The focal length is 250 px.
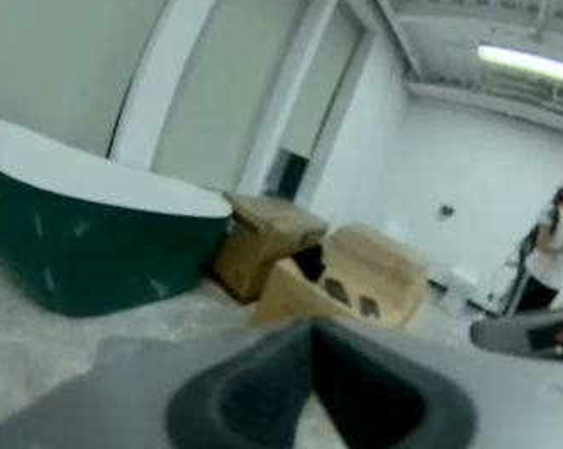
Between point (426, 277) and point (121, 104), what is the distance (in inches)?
78.19

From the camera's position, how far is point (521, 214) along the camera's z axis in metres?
2.287

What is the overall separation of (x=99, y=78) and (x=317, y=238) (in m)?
1.666

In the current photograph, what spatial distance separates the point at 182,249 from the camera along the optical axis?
115.6 centimetres

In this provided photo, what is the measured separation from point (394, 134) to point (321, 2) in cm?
214.9

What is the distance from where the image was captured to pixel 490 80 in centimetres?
214.6

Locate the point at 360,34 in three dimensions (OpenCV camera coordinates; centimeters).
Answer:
(81.7, -202.0, 219.0)

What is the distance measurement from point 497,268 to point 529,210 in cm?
79.7

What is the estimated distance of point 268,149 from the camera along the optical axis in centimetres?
193.9

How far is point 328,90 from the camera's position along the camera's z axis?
7.495ft

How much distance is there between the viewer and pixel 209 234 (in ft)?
4.084

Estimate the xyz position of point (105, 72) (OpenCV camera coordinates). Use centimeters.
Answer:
(-100.1, -81.2, 113.3)

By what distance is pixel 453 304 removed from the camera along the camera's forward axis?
8.042 feet

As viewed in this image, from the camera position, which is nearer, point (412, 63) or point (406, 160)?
point (412, 63)

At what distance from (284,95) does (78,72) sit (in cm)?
138.9

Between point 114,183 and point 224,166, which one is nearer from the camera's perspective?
point 114,183

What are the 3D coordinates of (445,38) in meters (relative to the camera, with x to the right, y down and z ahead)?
(1.750, -1.988, 1.979)

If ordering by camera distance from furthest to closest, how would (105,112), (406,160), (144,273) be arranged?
1. (406,160)
2. (105,112)
3. (144,273)

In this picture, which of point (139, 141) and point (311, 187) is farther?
point (311, 187)

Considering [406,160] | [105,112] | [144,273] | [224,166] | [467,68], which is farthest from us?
[406,160]

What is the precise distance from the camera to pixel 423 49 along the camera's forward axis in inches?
94.33

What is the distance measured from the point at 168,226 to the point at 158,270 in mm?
243

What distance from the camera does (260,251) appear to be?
1.350 meters
